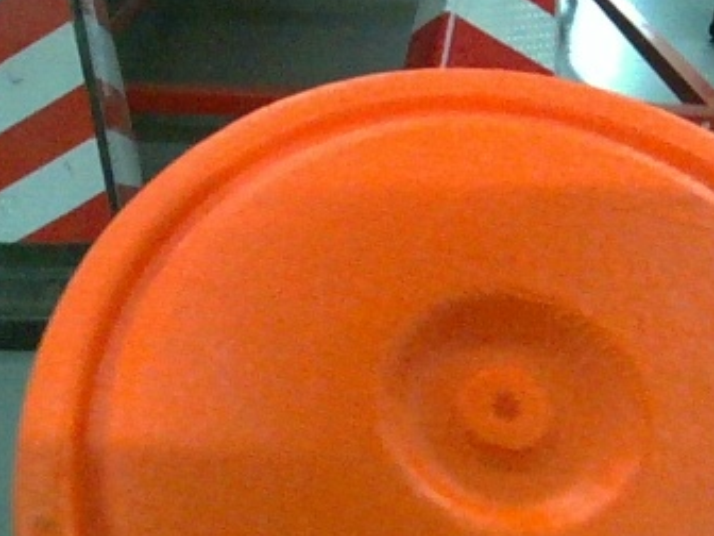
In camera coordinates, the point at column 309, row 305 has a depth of 3.1 inches.
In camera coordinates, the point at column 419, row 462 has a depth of 3.0 inches.
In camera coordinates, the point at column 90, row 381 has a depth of 3.1 inches.
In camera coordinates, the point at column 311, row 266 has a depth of 3.2 inches.
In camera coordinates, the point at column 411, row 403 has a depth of 3.0 inches.
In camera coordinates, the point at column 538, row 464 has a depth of 2.9 inches.
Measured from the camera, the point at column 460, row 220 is 3.2 inches away.
